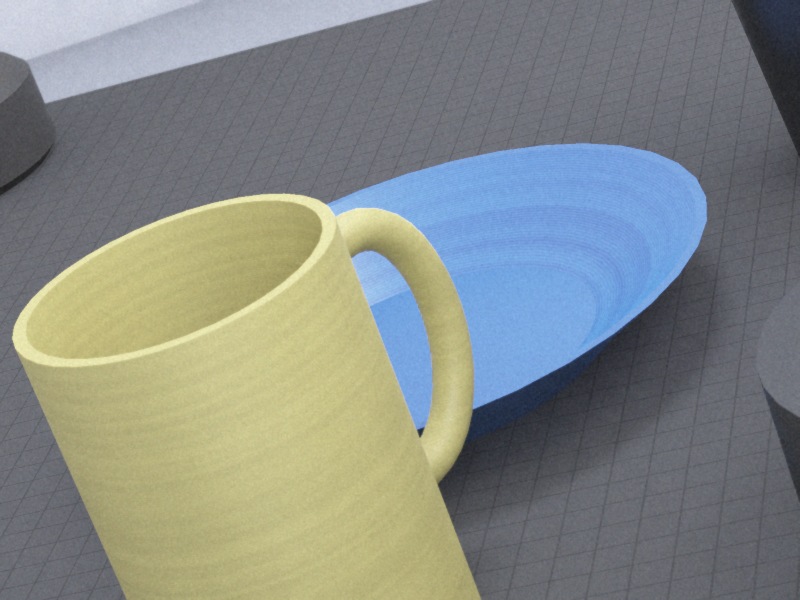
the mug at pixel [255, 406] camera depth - 55.0 cm
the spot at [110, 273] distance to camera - 60.5 cm
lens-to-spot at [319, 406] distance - 55.8 cm
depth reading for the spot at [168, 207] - 92.1 cm
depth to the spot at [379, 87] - 95.8 cm
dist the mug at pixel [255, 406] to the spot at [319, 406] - 1.5 cm
